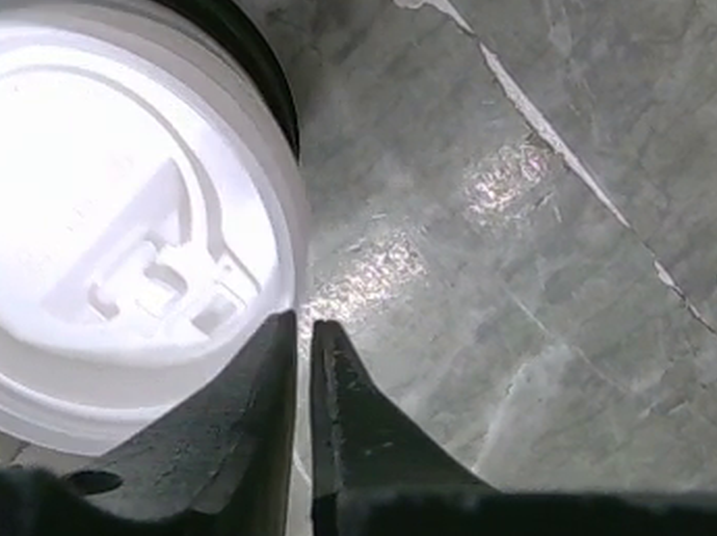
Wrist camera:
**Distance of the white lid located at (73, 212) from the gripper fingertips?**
5.4 cm away.

